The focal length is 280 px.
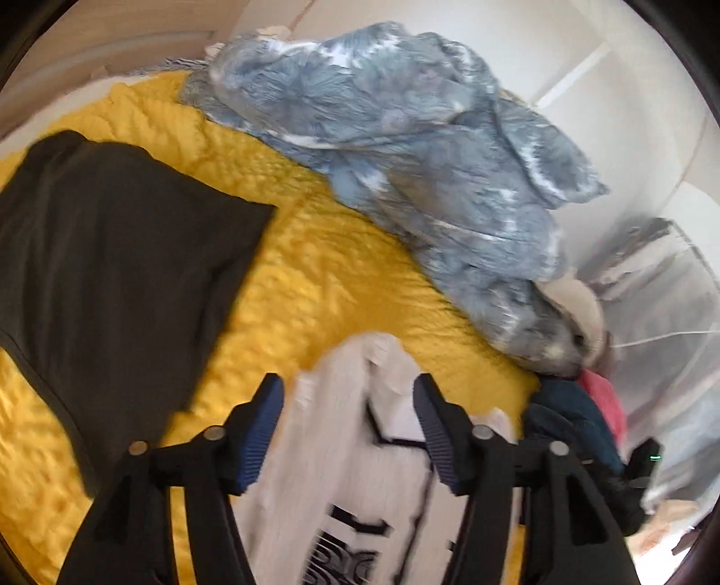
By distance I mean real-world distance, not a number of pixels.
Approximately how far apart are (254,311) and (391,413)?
169mm

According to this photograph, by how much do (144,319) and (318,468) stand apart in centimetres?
18.6

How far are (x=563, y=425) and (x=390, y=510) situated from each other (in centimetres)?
39.5

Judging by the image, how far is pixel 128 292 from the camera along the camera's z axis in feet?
0.577

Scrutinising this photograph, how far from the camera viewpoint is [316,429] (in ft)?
0.697

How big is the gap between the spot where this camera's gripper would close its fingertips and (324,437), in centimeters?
10.9

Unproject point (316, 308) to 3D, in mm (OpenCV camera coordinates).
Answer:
(-36, 0, 300)

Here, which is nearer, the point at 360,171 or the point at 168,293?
the point at 168,293

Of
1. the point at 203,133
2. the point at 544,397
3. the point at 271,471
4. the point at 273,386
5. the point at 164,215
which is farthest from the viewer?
the point at 544,397

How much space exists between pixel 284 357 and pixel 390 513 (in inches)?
7.26

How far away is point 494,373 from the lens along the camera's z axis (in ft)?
1.546

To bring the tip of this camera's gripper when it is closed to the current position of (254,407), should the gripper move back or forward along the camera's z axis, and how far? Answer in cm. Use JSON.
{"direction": "back", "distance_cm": 4.2}

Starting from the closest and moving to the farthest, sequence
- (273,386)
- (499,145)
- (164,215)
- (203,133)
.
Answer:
(273,386) → (164,215) → (203,133) → (499,145)

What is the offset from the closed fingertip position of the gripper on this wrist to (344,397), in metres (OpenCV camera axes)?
(-0.004, 0.043, 0.104)

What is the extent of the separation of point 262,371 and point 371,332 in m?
0.156

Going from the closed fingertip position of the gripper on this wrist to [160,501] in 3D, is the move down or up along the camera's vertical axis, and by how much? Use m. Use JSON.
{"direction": "down", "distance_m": 0.019}

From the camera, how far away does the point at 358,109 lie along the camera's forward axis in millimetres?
224

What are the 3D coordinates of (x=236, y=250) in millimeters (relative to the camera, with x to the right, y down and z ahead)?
(-109, -56, 246)

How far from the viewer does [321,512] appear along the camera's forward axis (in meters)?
0.182

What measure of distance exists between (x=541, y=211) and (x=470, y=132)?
0.627 ft

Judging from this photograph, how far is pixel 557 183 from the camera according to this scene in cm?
33.4

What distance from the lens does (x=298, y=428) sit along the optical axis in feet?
0.692

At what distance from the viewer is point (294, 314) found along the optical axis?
0.911 feet

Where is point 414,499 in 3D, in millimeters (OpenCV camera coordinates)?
(67, 200, 233)

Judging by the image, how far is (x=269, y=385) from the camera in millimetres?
102

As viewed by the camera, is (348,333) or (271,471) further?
(348,333)

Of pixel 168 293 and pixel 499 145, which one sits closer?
pixel 168 293
